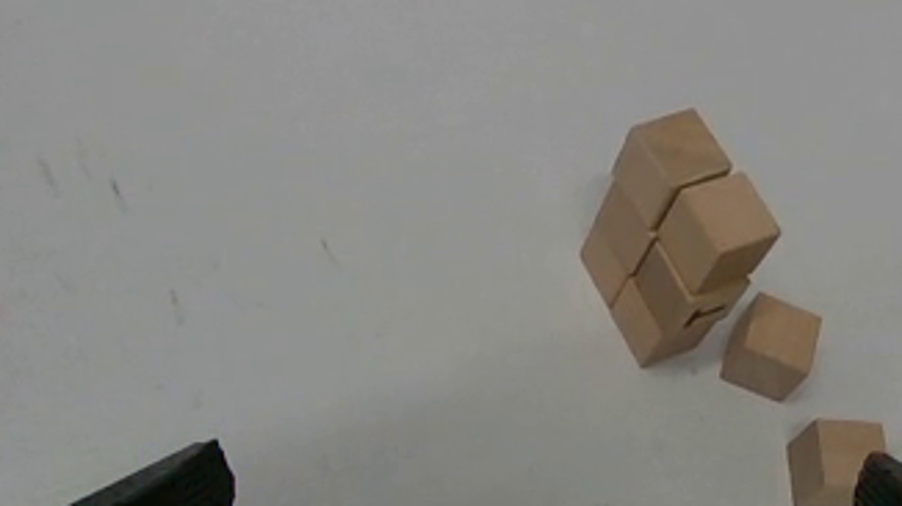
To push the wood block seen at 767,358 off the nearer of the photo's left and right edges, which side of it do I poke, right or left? left
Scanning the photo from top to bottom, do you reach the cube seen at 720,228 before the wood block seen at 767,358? yes
